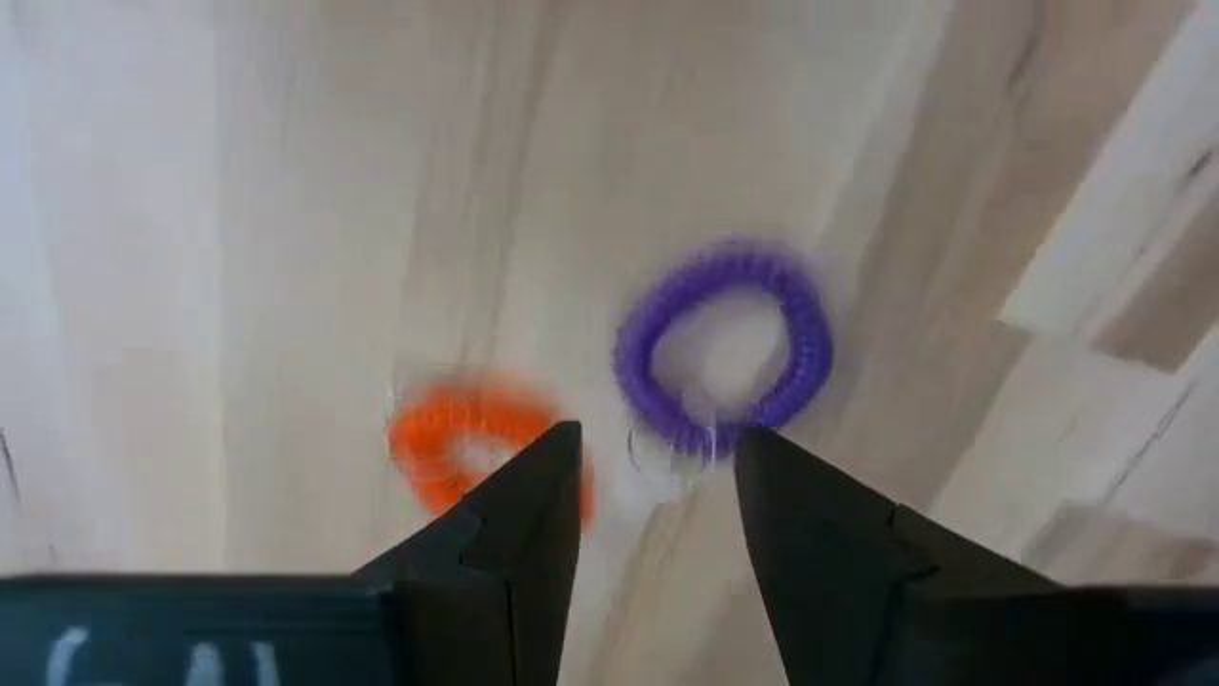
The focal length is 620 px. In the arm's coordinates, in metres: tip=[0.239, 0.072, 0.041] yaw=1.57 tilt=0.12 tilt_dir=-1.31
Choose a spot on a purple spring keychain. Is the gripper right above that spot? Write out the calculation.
Purple spring keychain: pixel (738, 265)
Going straight down, the gripper lands at: (677, 358)
Error right in the image ≈ 0.013 m
Error up in the image ≈ 0.024 m
Image right, in the arm's axes = (cos(yaw), sin(yaw)) = (cos(1.57), sin(1.57)) = (0.001, 1.000)
Image up, in the arm's axes = (-sin(yaw), cos(yaw)) = (-1.000, 0.001)
Move = error right × image right + error up × image up = 0.013 × (0.001, 1.000) + 0.024 × (-1.000, 0.001) = (-0.024, 0.013) m
Target = tip + move = (0.239, 0.072) + (-0.024, 0.013) = (0.215, 0.085) m
Distance to move = √((-0.024)² + 0.013²) = 0.027 m
Lined up (within 0.02 m)? 0.027 ≥ 0.02, so no
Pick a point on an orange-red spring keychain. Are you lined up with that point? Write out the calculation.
Orange-red spring keychain: pixel (492, 410)
Going straight down, the gripper lands at: (677, 358)
Error right in the image ≈ -0.049 m
Error up in the image ≈ -0.017 m
Image right, in the arm's axes = (cos(yaw), sin(yaw)) = (cos(1.57), sin(1.57)) = (0.001, 1.000)
Image up, in the arm's axes = (-sin(yaw), cos(yaw)) = (-1.000, 0.001)
Move = error right × image right + error up × image up = -0.049 × (0.001, 1.000) + (-0.017) × (-1.000, 0.001) = (0.017, -0.049) m
Target = tip + move = (0.239, 0.072) + (0.017, -0.049) = (0.256, 0.023) m
Distance to move = √(0.017² + (-0.049)²) = 0.052 m
Lined up (within 0.02 m)? 0.052 ≥ 0.02, so no
